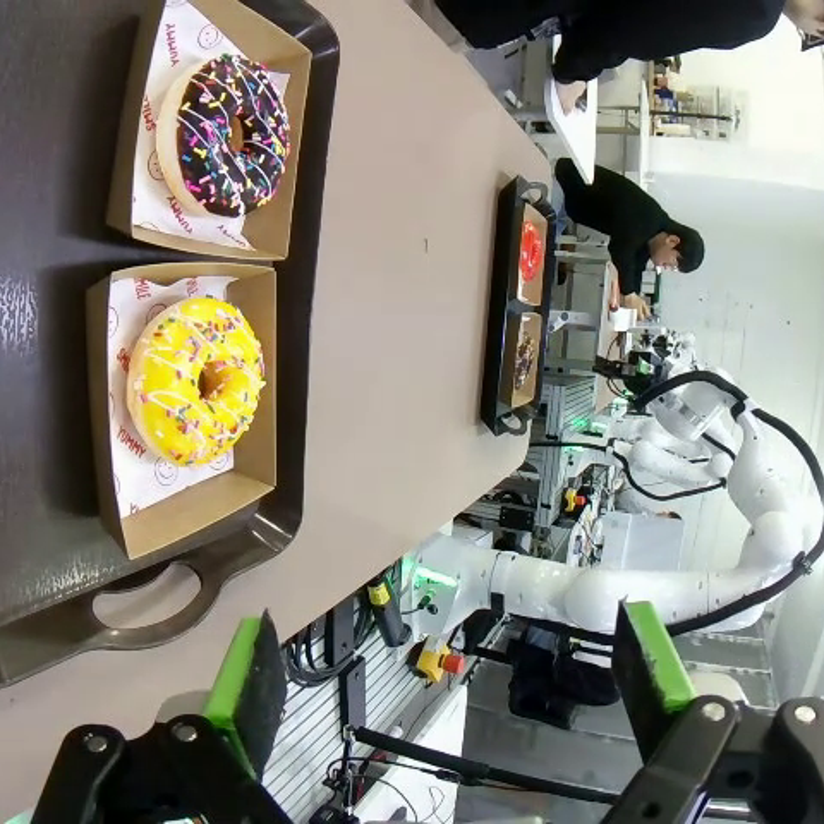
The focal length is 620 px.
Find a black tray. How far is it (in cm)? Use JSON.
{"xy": [500, 416], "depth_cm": 92.5}
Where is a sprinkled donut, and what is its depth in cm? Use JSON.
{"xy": [220, 138], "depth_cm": 28.6}
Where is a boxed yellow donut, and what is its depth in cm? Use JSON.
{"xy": [172, 476], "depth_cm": 34.0}
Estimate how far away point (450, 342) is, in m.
0.759
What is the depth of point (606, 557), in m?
2.694
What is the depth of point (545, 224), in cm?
96.1
